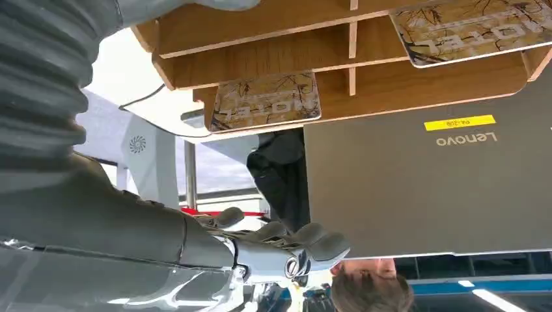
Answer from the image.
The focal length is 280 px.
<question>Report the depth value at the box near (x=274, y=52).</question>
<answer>154 mm</answer>
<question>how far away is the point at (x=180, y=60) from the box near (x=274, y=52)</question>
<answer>53 mm</answer>
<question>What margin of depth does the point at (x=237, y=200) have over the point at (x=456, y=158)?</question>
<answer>5185 mm</answer>
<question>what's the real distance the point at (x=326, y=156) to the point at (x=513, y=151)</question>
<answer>190 mm</answer>
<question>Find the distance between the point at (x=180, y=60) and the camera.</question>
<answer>159 mm</answer>
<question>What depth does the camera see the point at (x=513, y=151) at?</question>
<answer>287 mm</answer>
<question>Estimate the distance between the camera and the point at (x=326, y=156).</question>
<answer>327 mm</answer>
